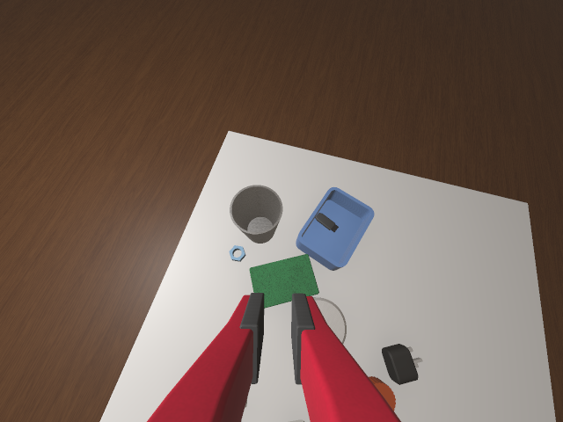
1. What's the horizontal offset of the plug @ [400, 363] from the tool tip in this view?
About 18.0 centimetres to the right.
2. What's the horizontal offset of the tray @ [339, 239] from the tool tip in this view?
About 11.6 centimetres to the right.
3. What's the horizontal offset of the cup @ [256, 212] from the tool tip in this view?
About 4.3 centimetres to the left.
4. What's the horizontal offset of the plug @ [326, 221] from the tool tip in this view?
About 9.1 centimetres to the right.
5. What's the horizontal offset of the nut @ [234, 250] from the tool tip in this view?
About 8.2 centimetres to the left.
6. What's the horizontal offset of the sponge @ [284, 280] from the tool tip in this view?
About 0.9 centimetres to the right.
